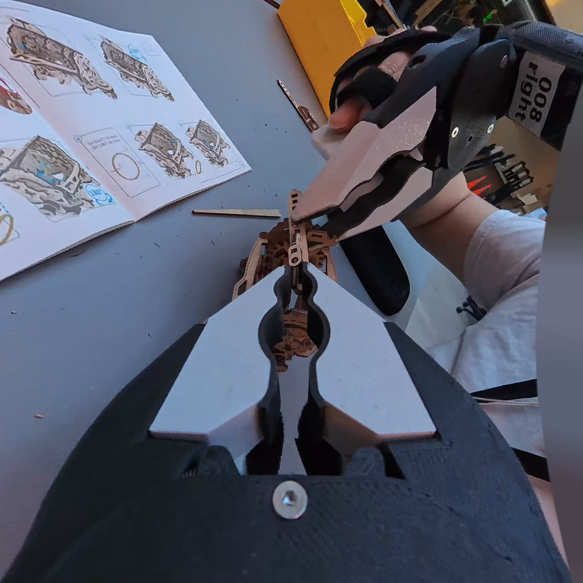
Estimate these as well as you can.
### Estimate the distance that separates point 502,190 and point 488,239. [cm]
569

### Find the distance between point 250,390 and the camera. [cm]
7

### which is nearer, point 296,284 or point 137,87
point 296,284

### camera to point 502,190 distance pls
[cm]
479

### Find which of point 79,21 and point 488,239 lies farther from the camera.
point 488,239

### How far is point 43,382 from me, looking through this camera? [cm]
13

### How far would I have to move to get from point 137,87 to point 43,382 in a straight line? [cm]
22

